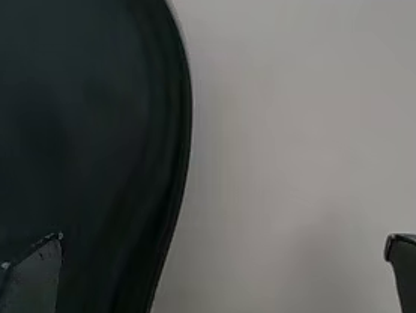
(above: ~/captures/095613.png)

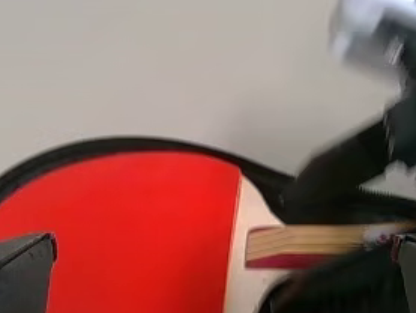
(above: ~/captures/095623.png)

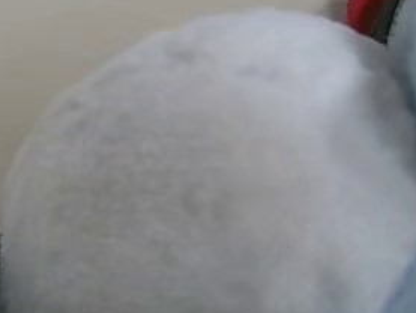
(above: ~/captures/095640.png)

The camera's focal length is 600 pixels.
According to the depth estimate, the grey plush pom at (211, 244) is 6.8 cm from the camera.
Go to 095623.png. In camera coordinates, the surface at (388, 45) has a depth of 19.4 cm.
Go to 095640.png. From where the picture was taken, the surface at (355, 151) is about 7.2 cm away.
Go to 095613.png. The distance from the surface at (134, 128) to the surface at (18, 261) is 7.4 cm.
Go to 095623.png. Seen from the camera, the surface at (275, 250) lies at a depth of 28.4 cm.
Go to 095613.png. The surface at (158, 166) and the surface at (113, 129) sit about 1.5 cm from each other.
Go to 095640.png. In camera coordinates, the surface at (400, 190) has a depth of 7.1 cm.
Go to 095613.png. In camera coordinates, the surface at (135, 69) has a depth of 15.7 cm.
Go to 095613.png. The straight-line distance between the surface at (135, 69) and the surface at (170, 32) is 1.9 cm.
